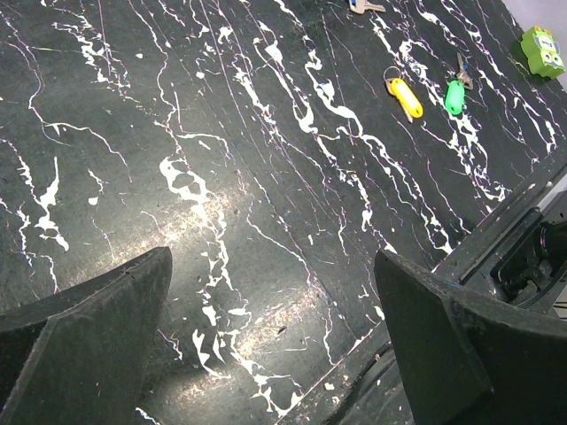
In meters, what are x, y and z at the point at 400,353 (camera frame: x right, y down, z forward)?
(0.043, 0.048, 0.119)

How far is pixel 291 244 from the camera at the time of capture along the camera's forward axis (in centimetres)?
27.9

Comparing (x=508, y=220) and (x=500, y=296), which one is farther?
(x=508, y=220)

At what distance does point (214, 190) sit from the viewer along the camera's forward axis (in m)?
0.27

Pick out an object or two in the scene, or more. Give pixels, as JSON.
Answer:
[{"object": "key", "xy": [361, 5]}]

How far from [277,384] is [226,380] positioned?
3.8cm

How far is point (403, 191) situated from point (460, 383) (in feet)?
0.90

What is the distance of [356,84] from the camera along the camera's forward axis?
355mm

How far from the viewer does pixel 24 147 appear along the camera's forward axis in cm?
22.7

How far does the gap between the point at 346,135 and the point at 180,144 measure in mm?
156

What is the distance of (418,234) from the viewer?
1.083 feet

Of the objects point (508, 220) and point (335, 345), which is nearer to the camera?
point (335, 345)

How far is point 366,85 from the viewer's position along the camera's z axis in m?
0.36

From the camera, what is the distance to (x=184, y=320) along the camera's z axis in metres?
0.23

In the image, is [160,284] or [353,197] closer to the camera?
[160,284]

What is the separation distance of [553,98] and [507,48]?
0.325 ft

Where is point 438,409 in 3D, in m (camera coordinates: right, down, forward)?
(0.043, 0.052, 0.092)

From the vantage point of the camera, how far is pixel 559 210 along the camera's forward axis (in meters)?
0.42
